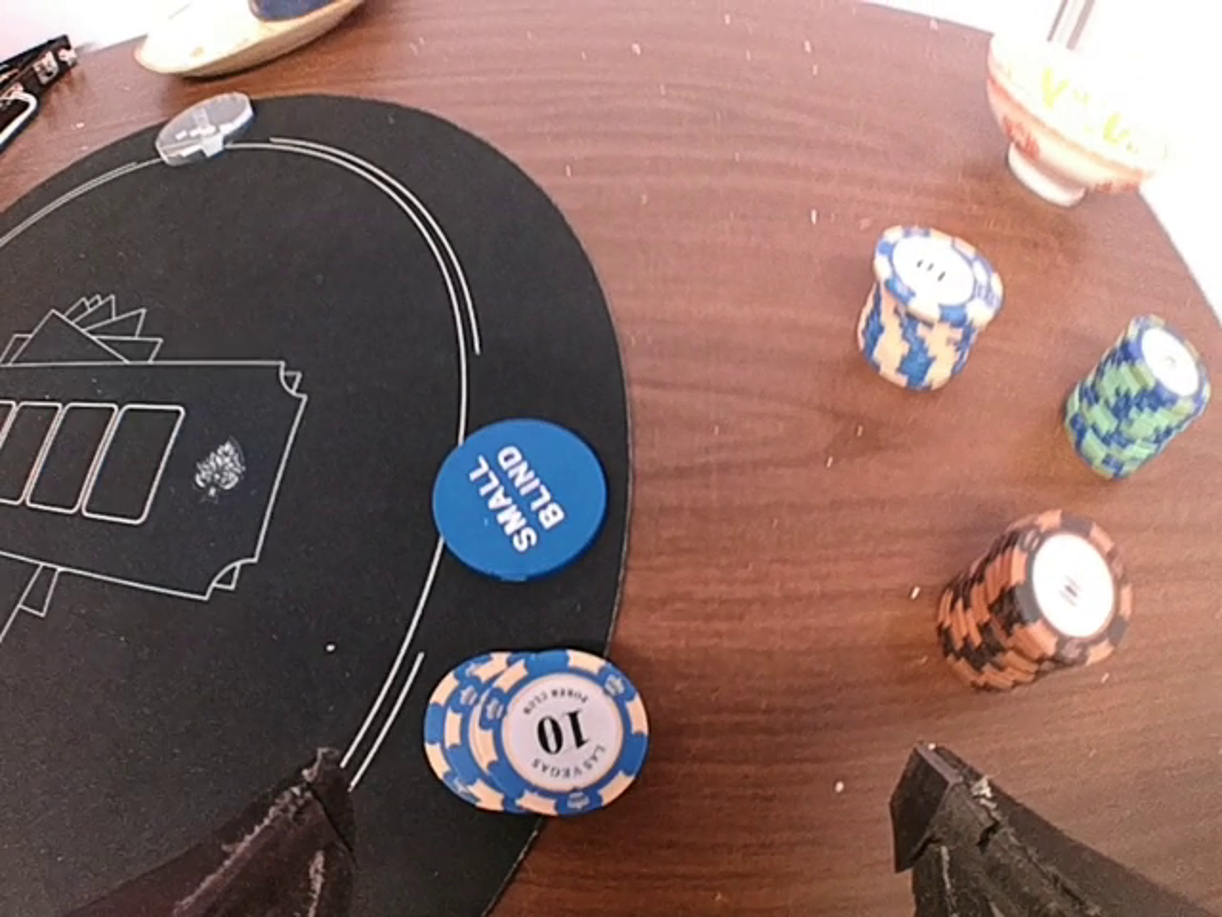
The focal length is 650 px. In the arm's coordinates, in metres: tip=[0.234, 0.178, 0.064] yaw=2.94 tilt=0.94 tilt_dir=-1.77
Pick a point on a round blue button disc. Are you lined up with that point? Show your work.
Round blue button disc: pixel (520, 491)
Spot straight below the gripper: (630, 800)
Gap right in the picture ≈ -0.029 m
Gap up in the picture ≈ 0.083 m
Picture right, in the arm's axes = (cos(yaw), sin(yaw)) = (cos(2.94), sin(2.94)) = (-0.980, 0.200)
Picture up, in the arm's axes = (-sin(yaw), cos(yaw)) = (-0.200, -0.980)
Move = gap right × picture right + gap up × picture up = -0.029 × (-0.980, 0.200) + 0.083 × (-0.200, -0.980) = (0.012, -0.087) m
New position = tip + move = (0.234, 0.178) + (0.012, -0.087) = (0.246, 0.091) m
Length of the move = √(0.012² + (-0.087)²) = 0.088 m
Lined up (within 0.02 m)? 0.088 ≥ 0.02, so no
